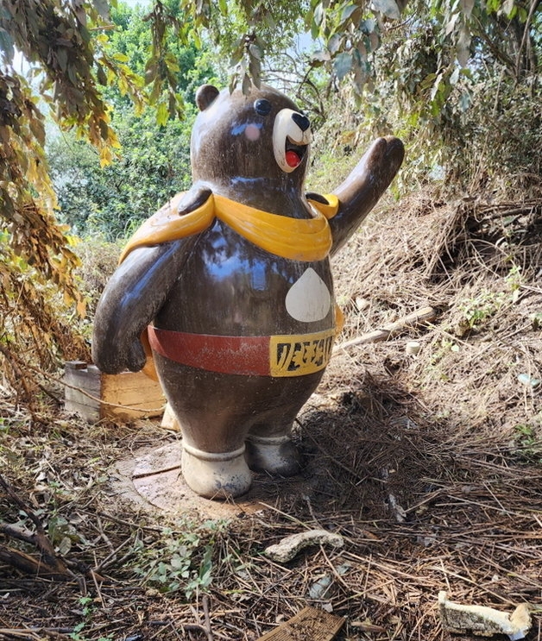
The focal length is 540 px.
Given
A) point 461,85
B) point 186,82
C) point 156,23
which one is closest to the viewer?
point 156,23

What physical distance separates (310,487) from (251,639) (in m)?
0.82

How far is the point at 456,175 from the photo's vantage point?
396 cm

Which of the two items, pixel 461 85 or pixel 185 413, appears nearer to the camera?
pixel 185 413

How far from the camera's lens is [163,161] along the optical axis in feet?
34.5

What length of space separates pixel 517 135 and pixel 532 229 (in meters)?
0.61

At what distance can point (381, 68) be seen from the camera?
377 cm

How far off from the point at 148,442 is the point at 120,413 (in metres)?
0.28

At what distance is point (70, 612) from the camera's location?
1.46m

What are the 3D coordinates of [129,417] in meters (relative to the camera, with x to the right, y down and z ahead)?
(-0.77, 0.53, 2.97)

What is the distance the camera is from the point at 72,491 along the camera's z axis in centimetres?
212

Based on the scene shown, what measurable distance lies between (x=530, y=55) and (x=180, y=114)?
2554 mm

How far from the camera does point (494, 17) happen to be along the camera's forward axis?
3410 millimetres

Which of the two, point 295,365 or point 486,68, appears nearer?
point 295,365

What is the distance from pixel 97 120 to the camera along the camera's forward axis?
234 cm

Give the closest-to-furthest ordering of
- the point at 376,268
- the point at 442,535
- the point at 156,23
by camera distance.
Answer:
the point at 442,535 → the point at 156,23 → the point at 376,268

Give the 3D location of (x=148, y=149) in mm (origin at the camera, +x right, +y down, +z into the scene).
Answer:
(-2359, -3301, 10516)

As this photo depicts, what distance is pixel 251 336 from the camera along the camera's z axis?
1.92m

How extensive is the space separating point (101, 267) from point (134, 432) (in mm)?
2456

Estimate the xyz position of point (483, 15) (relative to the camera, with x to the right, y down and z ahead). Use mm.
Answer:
(846, -1216, 2166)

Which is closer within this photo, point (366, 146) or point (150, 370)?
point (150, 370)

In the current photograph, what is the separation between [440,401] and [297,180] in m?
1.43

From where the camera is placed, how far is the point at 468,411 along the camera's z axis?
8.73ft
